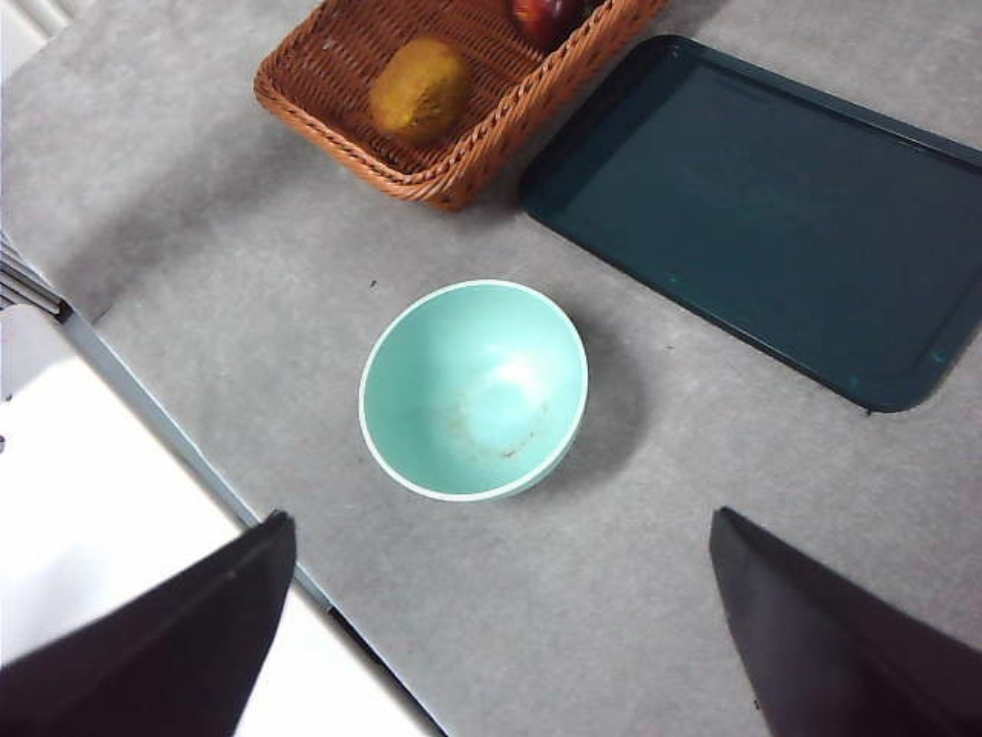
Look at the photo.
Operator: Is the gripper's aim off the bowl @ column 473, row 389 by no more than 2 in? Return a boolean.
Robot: False
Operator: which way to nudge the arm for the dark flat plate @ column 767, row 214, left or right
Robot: Right.
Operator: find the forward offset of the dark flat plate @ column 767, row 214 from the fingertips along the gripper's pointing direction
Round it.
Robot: ~12 in.
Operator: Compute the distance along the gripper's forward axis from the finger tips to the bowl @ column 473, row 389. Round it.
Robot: ~10 in.
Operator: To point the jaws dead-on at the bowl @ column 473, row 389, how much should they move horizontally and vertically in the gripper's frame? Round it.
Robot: 1 in left, then 3 in down.
